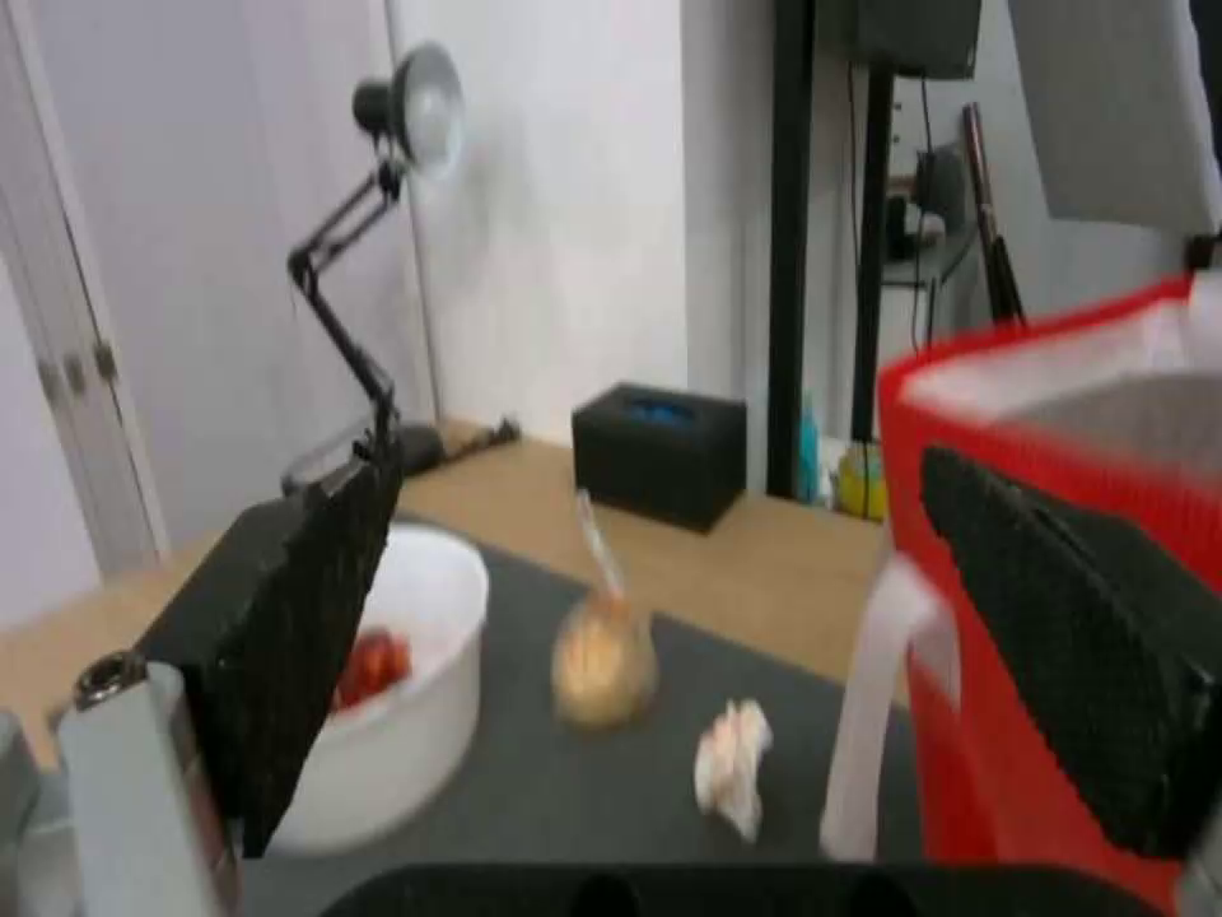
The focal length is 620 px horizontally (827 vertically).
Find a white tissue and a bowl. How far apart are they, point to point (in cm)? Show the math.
White tissue: pixel (732, 749), depth ≈ 43.1 cm
Bowl: pixel (383, 755), depth ≈ 40.8 cm
Gap across the image ≈ 23.5 cm
Depth gap = 43.1 - 40.8 = 2.3 cm
Straight-line distance = sqrt(gap across the image^2 + depth gap^2) = sqrt(23.5^2 + 2.3^2) = 23.6 cm
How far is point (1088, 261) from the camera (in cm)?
236.1
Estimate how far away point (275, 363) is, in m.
1.321
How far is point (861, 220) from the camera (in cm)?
132.7
